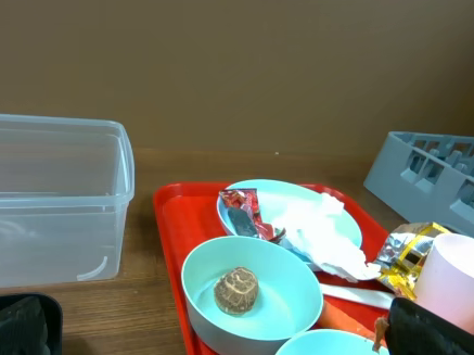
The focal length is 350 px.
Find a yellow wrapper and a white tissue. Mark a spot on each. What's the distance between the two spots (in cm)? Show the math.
Yellow wrapper: at (407, 245), depth ~ 36.8 cm
White tissue: at (312, 238), depth ~ 35.7 cm
Gap across the image ~ 10.3 cm
Depth gap = 36.8 - 35.7 = 1.1 cm
Straight-line distance = sqrt(gap across the image**2 + depth gap**2) = sqrt(10.3**2 + 1.1**2) = 10.4 cm
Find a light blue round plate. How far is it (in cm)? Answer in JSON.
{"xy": [277, 191], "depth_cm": 51.7}
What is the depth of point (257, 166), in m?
0.623
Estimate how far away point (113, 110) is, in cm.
57.1
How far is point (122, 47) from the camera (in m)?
0.528
